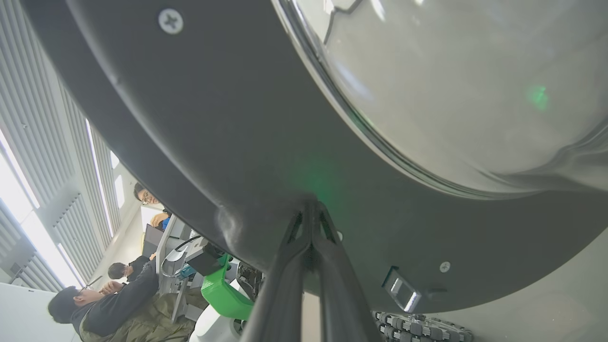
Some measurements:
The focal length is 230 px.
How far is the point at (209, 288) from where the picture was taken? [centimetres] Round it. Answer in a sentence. From where the picture was taken, the point at (209, 288) is about 22 cm away.
